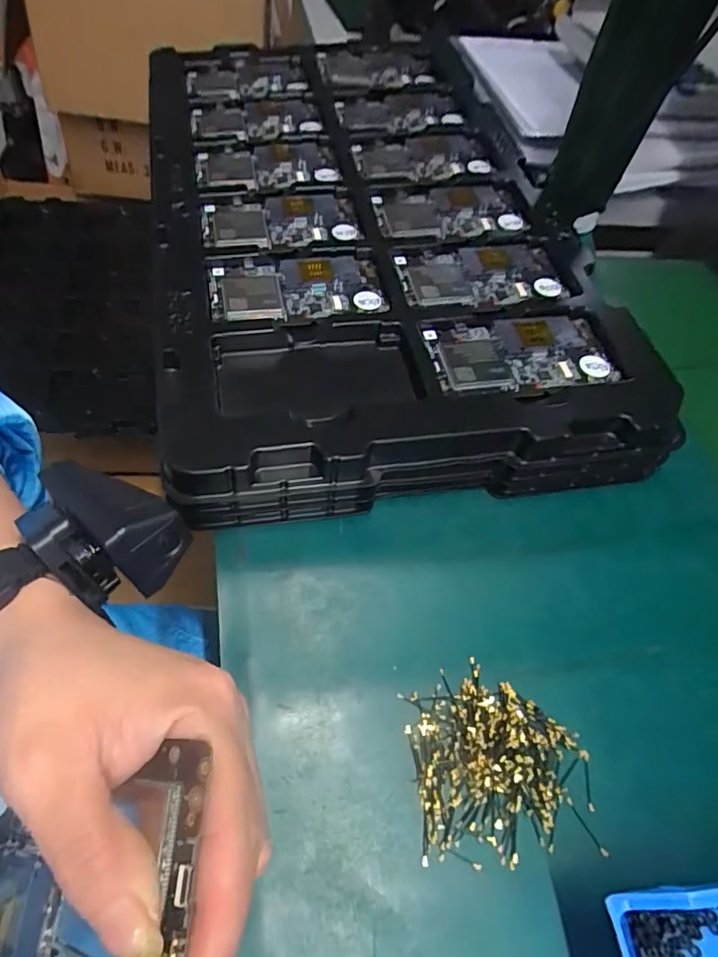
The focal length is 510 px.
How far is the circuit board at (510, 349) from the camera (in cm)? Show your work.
Edge pixels: (432, 363), (604, 350)
Physical size ≈ 11.9 cm
Size in pixels = √((604 − 432)² + (363 − 350)²) = 172 px
Distance from the camera = focal length × physical size ÷ size in pixels = 510 × 11.9 ÷ 172 = 35.3 cm
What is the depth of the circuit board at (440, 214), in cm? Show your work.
Edge pixels: (377, 222), (520, 211)
Physical size ≈ 12.3 cm
Size in pixels = √((520 − 377)² + (222 − 211)²) = 143 px
Distance from the camera = focal length × physical size ÷ size in pixels = 510 × 12.3 ÷ 143 = 43.9 cm
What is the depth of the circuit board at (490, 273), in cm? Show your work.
Edge pixels: (404, 294), (560, 277)
Physical size ≈ 12.1 cm
Size in pixels = √((560 − 404)² + (294 − 277)²) = 157 px
Distance from the camera = focal length × physical size ÷ size in pixels = 510 × 12.1 ÷ 157 = 39.3 cm
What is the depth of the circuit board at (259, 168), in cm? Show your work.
Edge pixels: (196, 176), (335, 162)
Physical size ≈ 12.7 cm
Size in pixels = √((335 − 196)² + (176 − 162)²) = 140 px
Distance from the camera = focal length × physical size ÷ size in pixels = 510 × 12.7 ÷ 140 = 46.3 cm
